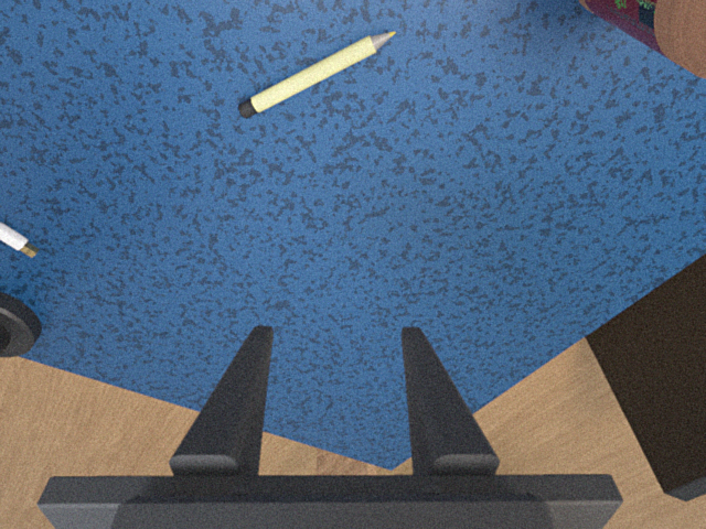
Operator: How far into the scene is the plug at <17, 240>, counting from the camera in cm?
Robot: The depth is 42.1 centimeters.
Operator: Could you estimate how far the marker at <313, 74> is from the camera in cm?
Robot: Its depth is about 32.8 centimeters.
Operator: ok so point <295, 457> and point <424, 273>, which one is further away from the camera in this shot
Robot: Point <295, 457>, by depth.
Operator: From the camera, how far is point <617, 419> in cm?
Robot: That's 199.7 centimeters.
